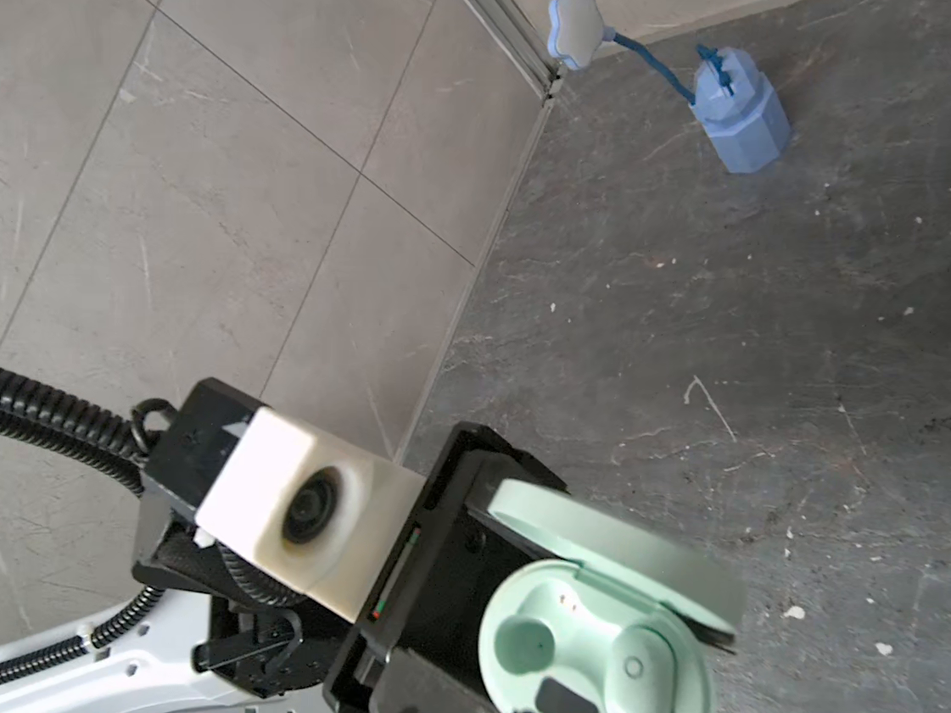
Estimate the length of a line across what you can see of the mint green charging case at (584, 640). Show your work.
Physical size ≈ 5.7 cm
Endpoints: (490, 599), (715, 698)
Apparent size = √((715 − 490)² + (698 − 599)²) = 246 px
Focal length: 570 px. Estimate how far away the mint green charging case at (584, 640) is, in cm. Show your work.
Distance = focal length × physical size ÷ apparent size = 570 × 5.7 ÷ 246 = 13.2 cm
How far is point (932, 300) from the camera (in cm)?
40.0
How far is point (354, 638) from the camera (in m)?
0.187
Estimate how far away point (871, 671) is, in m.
0.357
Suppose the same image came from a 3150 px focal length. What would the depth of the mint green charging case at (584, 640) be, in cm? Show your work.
Distance = focal length × physical size ÷ apparent size = 3150 × 5.7 ÷ 246 = 73.0 cm
